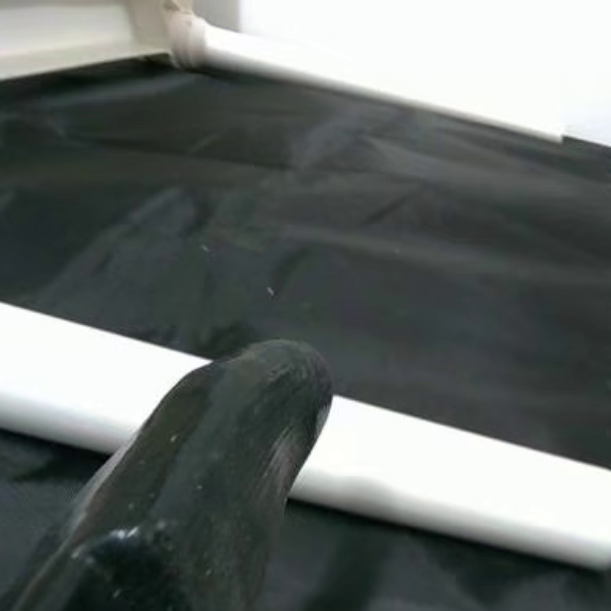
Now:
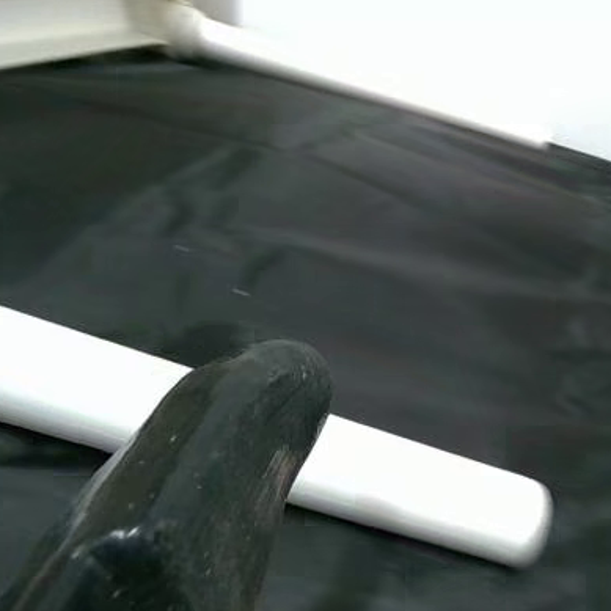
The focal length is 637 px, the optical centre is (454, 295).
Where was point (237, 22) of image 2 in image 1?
[242, 29]
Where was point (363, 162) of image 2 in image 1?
[381, 158]
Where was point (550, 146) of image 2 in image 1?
[565, 139]
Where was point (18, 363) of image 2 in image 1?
[38, 369]
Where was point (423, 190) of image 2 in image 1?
[445, 184]
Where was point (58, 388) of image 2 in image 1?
[83, 394]
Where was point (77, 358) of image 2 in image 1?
[102, 362]
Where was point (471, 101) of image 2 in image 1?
[484, 97]
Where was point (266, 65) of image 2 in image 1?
[273, 70]
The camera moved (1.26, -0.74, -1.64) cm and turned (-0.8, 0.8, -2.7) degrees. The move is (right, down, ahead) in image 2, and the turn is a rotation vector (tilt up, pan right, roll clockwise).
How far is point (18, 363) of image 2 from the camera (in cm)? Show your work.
Same point in image 1: (38, 369)
Lens distortion: small
With the camera's turn undone = (38, 369) rotated by (0.8, -0.8, 2.7) degrees = (23, 341)
Parallax in y = 341 − 363 = -22 px
Pixels from centre = 341 − 295 = 46 px
Depth = (focal length × move down − pixels from centre × move ahead) / parallax = (637 × (-0.74) − 46 × (-1.64)) / (-22) = (-471.38 − (-75.44)) / (-22) = -395.94 / (-22) = 18.0 cm
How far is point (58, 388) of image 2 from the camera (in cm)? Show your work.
Same point in image 1: (83, 394)
Lens distortion: small
With the camera's turn undone = (83, 394) rotated by (0.8, -0.8, 2.7) degrees = (68, 368)
Parallax in y = 368 − 388 = -20 px
Pixels from centre = 368 − 295 = 73 px
Depth = (focal length × move down − pixels from centre × move ahead) / parallax = (637 × (-0.74) − 73 × (-1.64)) / (-20) = (-471.38 − (-119.72)) / (-20) = -351.66 / (-20) = 17.6 cm
